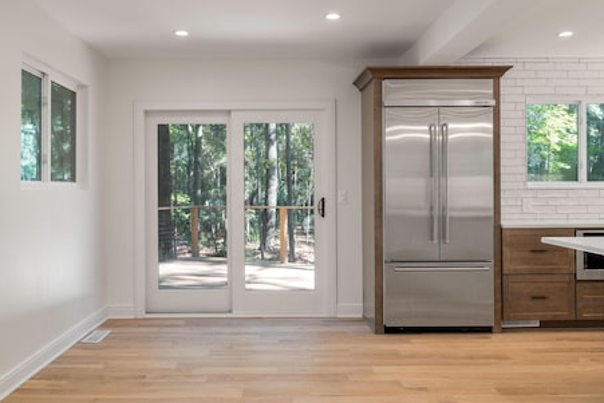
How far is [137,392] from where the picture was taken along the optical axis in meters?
3.27

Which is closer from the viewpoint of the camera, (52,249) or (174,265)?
(52,249)

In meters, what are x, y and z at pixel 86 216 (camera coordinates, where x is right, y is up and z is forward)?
(-1.82, -0.12, 4.62)

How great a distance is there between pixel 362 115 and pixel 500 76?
1.22 metres

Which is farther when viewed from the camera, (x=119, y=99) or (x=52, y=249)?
(x=119, y=99)

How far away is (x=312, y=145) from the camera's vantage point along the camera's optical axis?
5.35 m

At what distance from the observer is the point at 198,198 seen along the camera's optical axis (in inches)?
209

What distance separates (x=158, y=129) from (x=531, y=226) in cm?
344

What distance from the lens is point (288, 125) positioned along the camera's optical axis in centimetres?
534

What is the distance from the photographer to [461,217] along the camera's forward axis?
186 inches

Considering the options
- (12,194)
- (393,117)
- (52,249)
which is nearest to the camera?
(12,194)

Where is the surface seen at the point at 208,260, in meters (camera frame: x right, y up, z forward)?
(-0.90, -0.56, 5.34)

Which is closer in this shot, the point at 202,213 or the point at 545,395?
the point at 545,395

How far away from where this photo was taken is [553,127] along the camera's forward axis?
539cm

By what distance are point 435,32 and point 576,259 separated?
2251mm

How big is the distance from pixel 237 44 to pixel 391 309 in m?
2.58

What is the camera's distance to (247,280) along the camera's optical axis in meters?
5.35

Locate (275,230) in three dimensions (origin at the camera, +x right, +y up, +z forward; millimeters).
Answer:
(-259, -279, 5336)

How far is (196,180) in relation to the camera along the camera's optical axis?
5.30 meters

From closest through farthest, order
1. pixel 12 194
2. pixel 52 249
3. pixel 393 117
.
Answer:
pixel 12 194 → pixel 52 249 → pixel 393 117

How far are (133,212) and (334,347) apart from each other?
2284 millimetres

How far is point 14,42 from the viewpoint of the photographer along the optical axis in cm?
331

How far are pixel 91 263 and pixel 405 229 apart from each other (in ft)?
8.86
